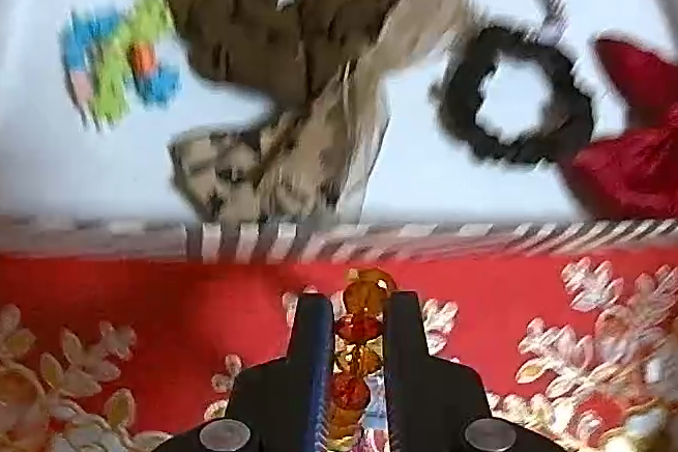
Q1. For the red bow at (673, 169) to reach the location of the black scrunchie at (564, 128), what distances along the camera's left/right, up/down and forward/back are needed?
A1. 1.9 inches to the left, 0.7 inches up, 0.1 inches forward

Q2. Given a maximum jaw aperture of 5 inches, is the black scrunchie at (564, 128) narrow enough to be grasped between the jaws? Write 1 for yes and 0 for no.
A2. 1

